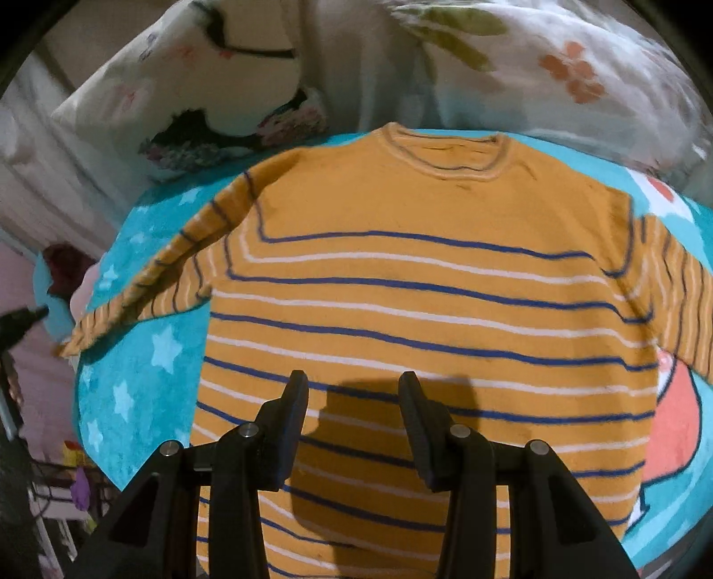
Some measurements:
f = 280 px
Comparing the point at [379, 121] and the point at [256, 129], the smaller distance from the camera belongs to the point at [256, 129].
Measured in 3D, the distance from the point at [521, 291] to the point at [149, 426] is 38.0 centimeters.
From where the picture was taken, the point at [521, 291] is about 17.9 centimeters away.
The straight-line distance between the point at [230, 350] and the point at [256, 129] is 26.1 centimeters.
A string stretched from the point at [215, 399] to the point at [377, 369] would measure 14.2 centimeters.
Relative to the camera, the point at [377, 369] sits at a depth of 18.7 centimeters.
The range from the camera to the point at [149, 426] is 21.8 centimeters.
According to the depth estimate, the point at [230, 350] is 21.9 centimeters from the camera.
